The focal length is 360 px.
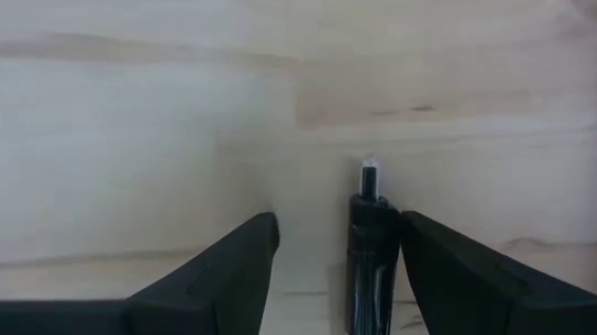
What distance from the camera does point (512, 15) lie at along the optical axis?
0.317 feet

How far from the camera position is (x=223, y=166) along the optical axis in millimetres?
100

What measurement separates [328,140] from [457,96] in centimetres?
3.9

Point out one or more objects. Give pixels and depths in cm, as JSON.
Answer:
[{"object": "glossy black pen", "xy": [372, 259], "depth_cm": 10.0}]

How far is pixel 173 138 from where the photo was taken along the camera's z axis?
9.8 cm

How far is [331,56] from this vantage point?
9.6cm

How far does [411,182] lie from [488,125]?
27mm

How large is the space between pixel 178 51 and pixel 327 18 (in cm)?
4.0

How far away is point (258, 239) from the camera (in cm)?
8.6

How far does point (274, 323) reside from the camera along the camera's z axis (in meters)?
0.11

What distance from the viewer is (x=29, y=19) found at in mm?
91

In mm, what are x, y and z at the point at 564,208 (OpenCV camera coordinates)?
(81, 12, 107)

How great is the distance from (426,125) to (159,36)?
0.08 meters

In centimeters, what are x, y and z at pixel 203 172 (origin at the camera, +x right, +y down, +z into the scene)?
(-2.6, 0.2, 10.0)

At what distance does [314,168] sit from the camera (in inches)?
3.99
